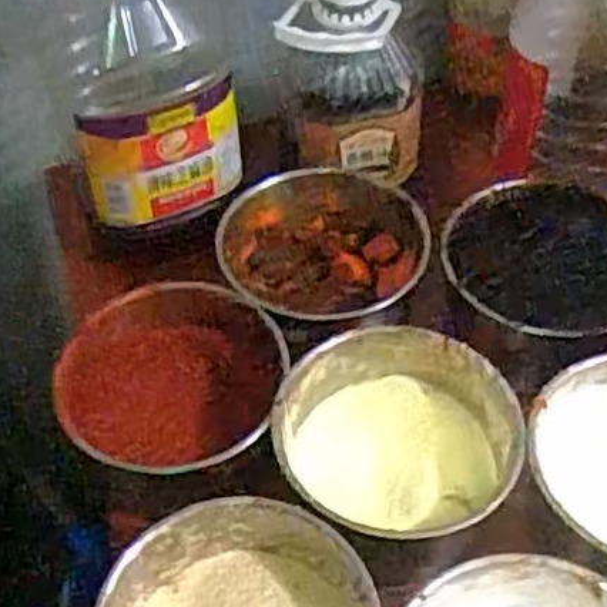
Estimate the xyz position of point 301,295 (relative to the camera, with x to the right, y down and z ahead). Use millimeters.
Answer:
(-2, -7, 862)

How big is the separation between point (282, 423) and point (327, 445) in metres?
0.078

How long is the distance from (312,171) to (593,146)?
244 mm

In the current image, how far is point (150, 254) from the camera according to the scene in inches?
41.23

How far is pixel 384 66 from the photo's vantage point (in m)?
0.795

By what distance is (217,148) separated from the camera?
0.836 metres

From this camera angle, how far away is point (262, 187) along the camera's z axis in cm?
85.5

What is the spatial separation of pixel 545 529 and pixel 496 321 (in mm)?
165

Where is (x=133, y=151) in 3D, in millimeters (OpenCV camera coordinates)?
(-146, -130, 820)

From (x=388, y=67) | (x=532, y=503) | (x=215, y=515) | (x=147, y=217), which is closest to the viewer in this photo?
(x=215, y=515)

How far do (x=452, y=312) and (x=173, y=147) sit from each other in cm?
27.5

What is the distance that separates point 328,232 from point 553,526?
0.317 meters

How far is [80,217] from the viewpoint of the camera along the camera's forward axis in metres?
1.029

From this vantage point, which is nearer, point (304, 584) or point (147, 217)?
point (304, 584)

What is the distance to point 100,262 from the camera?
1057 millimetres

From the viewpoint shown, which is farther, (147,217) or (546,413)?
(147,217)

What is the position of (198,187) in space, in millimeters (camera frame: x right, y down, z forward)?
(-95, -104, 865)

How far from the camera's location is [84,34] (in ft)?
2.804

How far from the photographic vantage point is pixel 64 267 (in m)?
1.063

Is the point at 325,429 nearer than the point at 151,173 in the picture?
Yes

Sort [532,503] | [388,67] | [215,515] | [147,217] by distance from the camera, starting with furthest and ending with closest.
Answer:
[147,217] > [388,67] > [532,503] > [215,515]

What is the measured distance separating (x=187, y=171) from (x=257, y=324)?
0.565 feet

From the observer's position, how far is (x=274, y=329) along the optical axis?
2.495 ft
